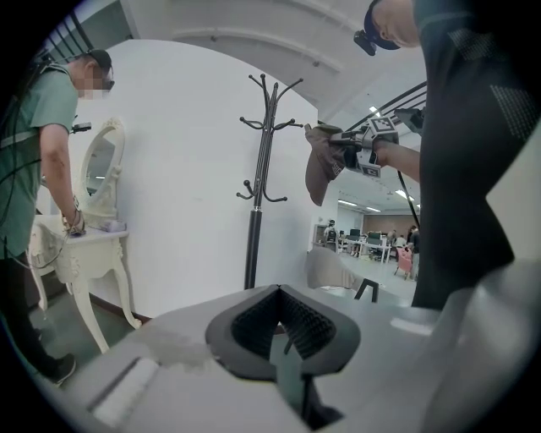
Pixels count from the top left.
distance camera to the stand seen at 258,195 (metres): 0.519
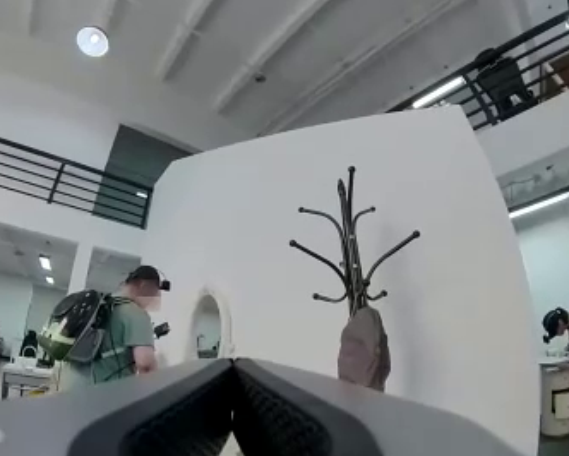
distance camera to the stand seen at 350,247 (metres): 0.800
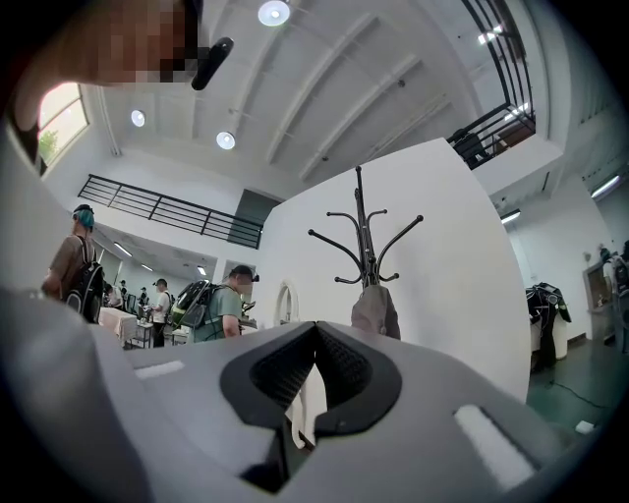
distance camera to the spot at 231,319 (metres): 0.849
